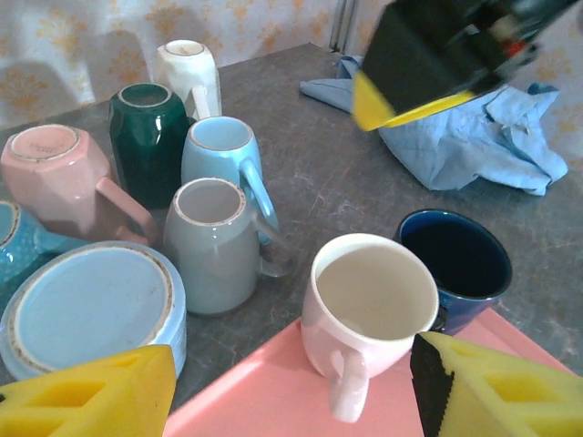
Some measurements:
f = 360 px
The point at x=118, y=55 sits 20.1 inches from the camera.
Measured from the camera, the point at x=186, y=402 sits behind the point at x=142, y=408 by 7.2 inches.
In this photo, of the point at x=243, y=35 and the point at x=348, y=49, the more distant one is the point at x=348, y=49.
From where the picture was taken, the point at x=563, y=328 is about 13.5 inches away.
